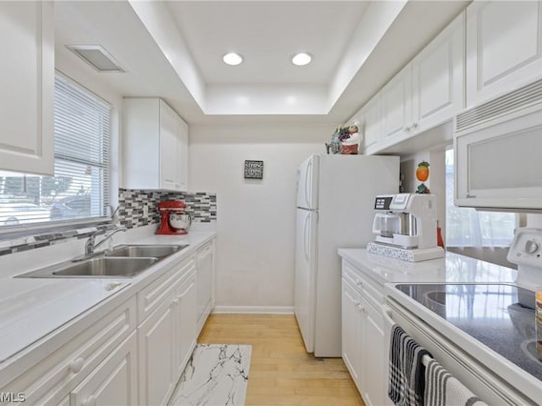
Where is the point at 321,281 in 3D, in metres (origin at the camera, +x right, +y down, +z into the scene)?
(0.42, 0.66, 2.21)

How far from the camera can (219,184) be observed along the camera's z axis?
10.4ft

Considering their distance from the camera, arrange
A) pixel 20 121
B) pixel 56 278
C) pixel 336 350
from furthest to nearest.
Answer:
pixel 336 350 > pixel 56 278 > pixel 20 121

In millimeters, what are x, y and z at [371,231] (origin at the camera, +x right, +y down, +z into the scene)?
(841, 237, 2224)

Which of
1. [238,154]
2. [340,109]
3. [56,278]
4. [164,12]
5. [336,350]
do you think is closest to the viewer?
[56,278]

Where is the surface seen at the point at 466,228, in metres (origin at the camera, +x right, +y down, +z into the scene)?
(2.31, 0.30, 3.18)

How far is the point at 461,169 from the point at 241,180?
2322mm

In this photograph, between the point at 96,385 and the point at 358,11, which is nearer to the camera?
the point at 96,385

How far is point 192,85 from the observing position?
2.27m

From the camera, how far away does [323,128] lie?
318 centimetres

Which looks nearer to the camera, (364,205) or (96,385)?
(96,385)

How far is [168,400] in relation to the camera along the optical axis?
1595mm

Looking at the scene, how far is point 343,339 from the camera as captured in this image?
80.6 inches

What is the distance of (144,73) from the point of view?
186 centimetres

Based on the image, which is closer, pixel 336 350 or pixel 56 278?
pixel 56 278

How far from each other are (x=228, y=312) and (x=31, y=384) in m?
2.61

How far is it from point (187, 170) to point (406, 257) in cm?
246

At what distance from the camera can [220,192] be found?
3.18 m

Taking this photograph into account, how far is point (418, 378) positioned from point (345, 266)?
1112 mm

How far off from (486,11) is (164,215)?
2868 mm

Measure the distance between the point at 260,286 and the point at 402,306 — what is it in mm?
2183

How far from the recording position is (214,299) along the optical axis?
3085mm

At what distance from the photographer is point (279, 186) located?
318 cm
